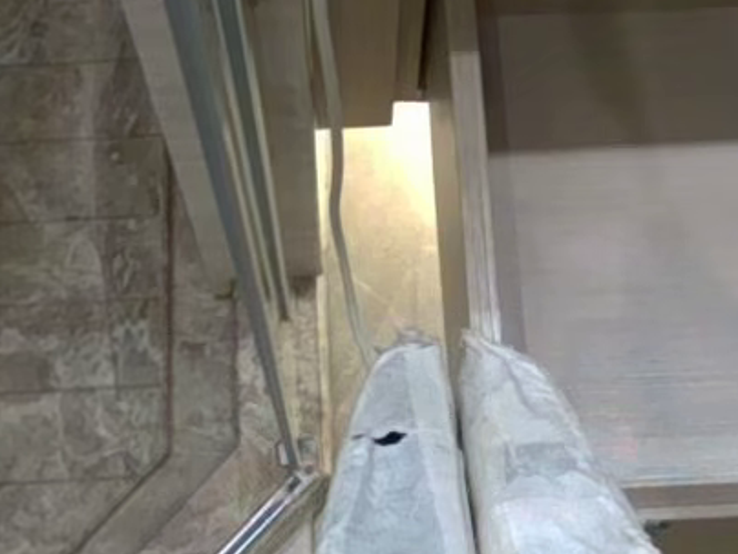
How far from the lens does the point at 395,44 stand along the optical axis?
79.3 centimetres

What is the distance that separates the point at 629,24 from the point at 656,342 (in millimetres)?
232

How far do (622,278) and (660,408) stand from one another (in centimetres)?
9.1

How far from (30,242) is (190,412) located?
0.213m

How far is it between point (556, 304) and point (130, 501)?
40.1 cm

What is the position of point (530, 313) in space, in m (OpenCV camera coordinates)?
(0.104, 0.027, 0.777)

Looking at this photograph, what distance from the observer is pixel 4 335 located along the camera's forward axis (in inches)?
39.72

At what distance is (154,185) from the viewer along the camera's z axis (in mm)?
1074

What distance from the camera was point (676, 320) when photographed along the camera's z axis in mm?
777

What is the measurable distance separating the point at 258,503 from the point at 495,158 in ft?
1.113

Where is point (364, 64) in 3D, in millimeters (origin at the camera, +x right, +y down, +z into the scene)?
(-5, -137, 812)

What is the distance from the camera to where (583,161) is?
81.7cm

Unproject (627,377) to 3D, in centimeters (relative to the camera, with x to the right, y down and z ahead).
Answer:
(16.6, 6.7, 76.3)

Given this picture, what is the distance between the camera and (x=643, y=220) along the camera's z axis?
2.632 ft

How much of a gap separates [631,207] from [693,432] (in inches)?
6.23

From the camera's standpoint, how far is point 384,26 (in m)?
0.772

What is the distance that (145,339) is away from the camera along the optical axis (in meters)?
1.015

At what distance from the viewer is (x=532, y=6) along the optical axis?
2.777 ft
